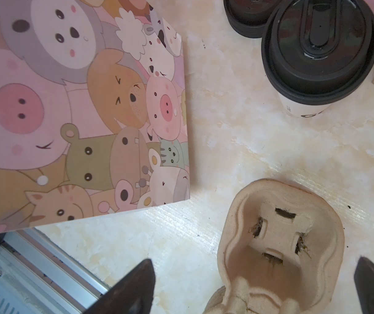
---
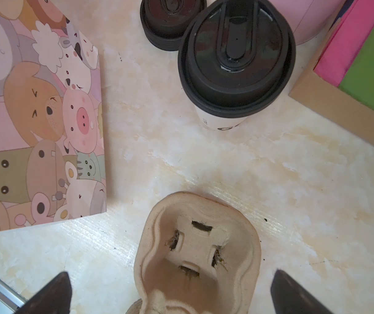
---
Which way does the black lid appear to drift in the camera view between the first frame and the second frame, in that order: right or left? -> Left
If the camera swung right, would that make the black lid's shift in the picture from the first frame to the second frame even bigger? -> Yes
